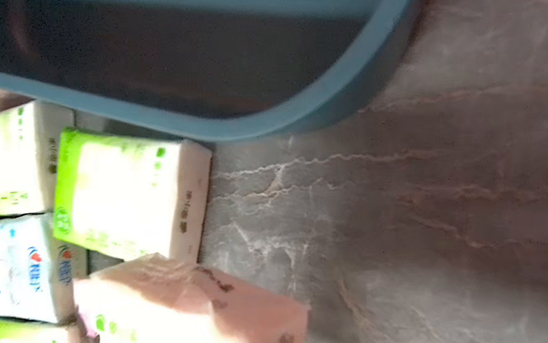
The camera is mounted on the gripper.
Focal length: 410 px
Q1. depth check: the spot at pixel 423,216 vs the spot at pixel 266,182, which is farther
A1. The spot at pixel 266,182 is further away.

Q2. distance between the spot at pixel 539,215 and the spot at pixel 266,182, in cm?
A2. Looks like 9.7cm.

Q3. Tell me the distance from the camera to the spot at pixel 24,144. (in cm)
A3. I'd estimate 20.1cm.

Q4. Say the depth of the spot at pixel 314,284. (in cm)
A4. Somewhere near 16.9cm.

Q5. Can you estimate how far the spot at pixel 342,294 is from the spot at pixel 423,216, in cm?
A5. Just about 4.1cm.

